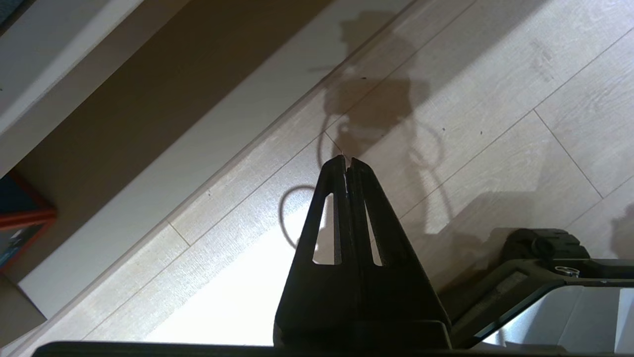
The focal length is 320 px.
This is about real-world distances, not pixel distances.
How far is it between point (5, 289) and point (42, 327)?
8.1cm

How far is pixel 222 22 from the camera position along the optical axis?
0.446 metres

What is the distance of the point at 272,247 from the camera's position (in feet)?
1.829

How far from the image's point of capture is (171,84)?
457 mm

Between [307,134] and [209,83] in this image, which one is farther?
[307,134]

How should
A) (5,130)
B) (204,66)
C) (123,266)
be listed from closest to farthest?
(5,130), (204,66), (123,266)

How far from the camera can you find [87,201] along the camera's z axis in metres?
0.479

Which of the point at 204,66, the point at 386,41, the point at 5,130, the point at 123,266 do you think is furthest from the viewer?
the point at 123,266

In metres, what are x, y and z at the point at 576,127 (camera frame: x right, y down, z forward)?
(0.430, -0.091, 0.529)

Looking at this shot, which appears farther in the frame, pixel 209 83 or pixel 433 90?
pixel 433 90

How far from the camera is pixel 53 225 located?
48.4 centimetres

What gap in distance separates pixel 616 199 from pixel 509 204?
0.180 m

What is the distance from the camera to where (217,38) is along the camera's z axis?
1.473 ft

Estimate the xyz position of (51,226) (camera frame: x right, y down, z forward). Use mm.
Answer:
(-405, 69, 484)

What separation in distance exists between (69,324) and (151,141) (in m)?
0.395

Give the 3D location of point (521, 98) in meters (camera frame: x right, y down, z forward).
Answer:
(0.337, -0.137, 0.526)

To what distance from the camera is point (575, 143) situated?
1.744 ft

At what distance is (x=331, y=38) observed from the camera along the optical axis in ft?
1.468

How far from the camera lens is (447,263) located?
21.88 inches

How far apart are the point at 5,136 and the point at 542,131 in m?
0.644

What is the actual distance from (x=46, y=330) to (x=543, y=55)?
36.76 inches

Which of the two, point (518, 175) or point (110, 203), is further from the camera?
point (518, 175)

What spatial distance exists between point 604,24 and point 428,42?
28.2 centimetres
